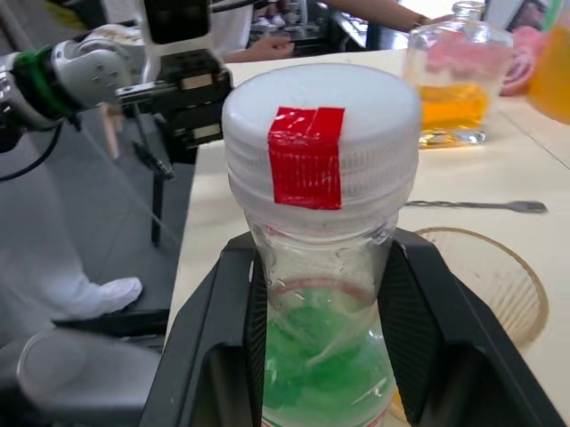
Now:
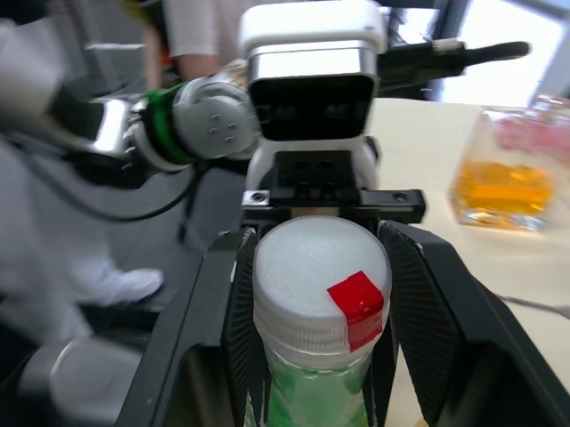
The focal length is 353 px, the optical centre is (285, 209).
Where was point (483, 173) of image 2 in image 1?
[422, 95]
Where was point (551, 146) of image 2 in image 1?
[478, 56]
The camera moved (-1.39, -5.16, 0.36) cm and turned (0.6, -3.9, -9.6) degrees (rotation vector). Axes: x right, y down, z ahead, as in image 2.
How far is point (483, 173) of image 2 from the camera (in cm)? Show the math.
Same point in image 1: (422, 95)
Lens distortion: small
Corrected for the turn = (422, 95) rotated by (-0.6, 3.9, 9.6) degrees = (467, 123)
Disparity in y = 123 − 173 = -50 px
Pixels from centre = 123 − 209 = -86 px
Depth = (focal length × move down − pixels from centre × move ahead) / disparity = (353 × (-5.16) − (-86) × 0.36) / (-50) = (-1821.48 − (-30.96)) / (-50) = -1790.52 / (-50) = 35.8 cm
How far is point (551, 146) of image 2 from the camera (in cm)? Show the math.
Same point in image 1: (478, 56)
Lens distortion: small
Corrected for the turn = (478, 56) rotated by (-0.6, 3.9, 9.6) degrees = (533, 91)
Disparity in y = 91 − 146 = -55 px
Pixels from centre = 91 − 209 = -118 px
Depth = (focal length × move down − pixels from centre × move ahead) / disparity = (353 × (-5.16) − (-118) × 0.36) / (-55) = (-1821.48 − (-42.48)) / (-55) = -1779 / (-55) = 32.3 cm
